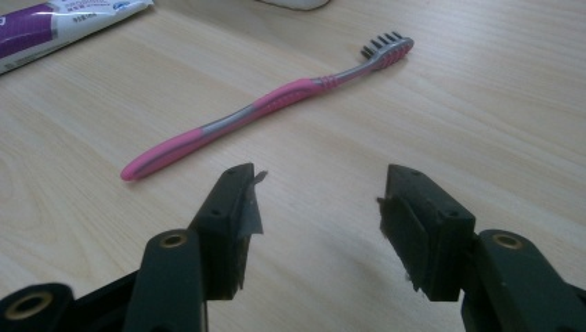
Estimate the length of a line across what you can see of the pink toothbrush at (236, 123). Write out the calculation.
True size ≈ 18.5 cm
Endpoints: (123, 179), (409, 38)
Apparent size = √((409 - 123)² + (179 - 38)²) = 319 px
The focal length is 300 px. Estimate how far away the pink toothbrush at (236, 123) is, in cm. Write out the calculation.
Distance = focal length × true size / apparent size = 300 × 18.5 / 319 = 17.4 cm
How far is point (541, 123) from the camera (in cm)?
15.9
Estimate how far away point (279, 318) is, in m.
0.13
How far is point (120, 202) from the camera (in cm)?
16.1
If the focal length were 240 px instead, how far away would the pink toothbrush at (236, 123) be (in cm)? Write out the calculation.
Distance = focal length × true size / apparent size = 240 × 18.5 / 319 = 13.9 cm
